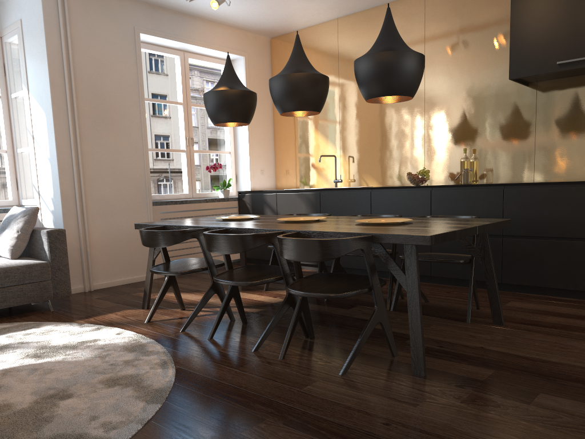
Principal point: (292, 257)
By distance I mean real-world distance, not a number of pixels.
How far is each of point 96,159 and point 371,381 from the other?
3632 mm

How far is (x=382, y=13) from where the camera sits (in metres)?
5.35

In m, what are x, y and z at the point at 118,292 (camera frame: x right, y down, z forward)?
(-1.61, 0.33, 4.68)

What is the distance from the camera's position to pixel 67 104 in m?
4.57

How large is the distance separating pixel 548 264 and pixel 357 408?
257cm

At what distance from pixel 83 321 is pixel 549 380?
9.93ft

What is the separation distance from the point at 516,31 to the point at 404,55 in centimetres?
190

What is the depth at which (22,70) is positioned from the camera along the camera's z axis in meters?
4.76

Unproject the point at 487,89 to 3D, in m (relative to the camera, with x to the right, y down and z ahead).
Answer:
(1.82, -1.58, 4.74)

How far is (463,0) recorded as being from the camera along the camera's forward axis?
15.7 feet

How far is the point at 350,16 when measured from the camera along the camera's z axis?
561 centimetres

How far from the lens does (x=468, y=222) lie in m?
2.95

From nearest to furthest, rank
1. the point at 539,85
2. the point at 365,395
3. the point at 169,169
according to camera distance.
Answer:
the point at 365,395 → the point at 539,85 → the point at 169,169

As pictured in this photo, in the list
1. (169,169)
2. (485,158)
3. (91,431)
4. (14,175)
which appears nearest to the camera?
(91,431)

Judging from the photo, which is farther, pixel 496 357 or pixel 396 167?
pixel 396 167

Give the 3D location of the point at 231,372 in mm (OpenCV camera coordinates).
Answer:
(-309, 582, 2563)

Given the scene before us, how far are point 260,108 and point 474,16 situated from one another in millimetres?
2701

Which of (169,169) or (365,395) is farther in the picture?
(169,169)

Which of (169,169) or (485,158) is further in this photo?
(169,169)

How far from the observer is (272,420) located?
6.61 feet

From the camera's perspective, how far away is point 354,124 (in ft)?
18.9

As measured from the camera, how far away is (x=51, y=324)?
11.8 feet

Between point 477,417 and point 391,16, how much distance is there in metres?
2.23
